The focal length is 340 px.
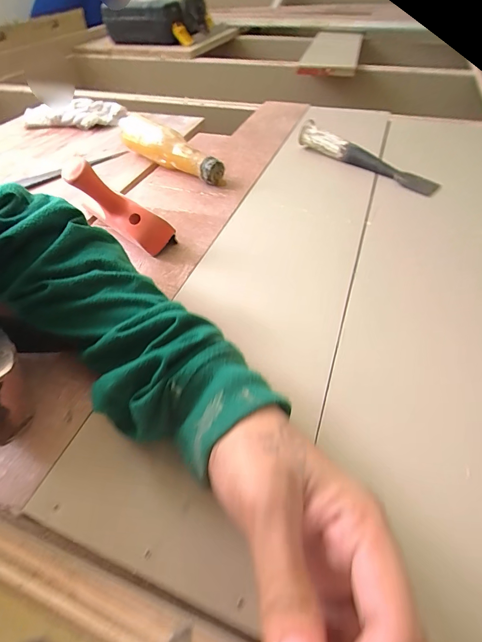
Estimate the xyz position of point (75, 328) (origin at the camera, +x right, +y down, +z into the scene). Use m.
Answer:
(-0.107, 0.005, 0.216)

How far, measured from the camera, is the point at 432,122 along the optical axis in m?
0.579

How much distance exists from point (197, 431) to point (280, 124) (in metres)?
0.590

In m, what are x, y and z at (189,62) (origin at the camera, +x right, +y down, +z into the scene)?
(-0.165, -0.821, 1.065)

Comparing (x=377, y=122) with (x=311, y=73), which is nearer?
(x=377, y=122)

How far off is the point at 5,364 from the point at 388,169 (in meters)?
0.467

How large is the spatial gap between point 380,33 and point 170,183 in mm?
1050

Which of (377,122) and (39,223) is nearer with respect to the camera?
(39,223)

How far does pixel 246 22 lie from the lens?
49.92 inches

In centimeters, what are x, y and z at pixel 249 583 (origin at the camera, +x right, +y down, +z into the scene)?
(0.4, 13.0, 16.6)

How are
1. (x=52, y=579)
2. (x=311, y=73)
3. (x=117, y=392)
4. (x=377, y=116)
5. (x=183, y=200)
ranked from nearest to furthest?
(x=52, y=579) → (x=117, y=392) → (x=183, y=200) → (x=377, y=116) → (x=311, y=73)

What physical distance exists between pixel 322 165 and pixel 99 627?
1.708 feet

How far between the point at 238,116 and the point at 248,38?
857 mm

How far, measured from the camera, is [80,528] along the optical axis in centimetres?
18.7

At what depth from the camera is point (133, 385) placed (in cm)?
18.6

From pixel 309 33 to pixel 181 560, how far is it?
1508 millimetres

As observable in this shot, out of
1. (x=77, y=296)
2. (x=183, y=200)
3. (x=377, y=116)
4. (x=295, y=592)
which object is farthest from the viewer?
(x=377, y=116)

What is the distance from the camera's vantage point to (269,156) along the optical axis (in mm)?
503

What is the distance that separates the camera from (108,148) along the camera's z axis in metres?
0.542

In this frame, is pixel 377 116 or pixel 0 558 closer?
pixel 0 558

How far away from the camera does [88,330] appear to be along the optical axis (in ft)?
0.703

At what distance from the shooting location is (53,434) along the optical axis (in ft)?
0.737

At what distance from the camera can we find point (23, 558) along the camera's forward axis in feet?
0.497
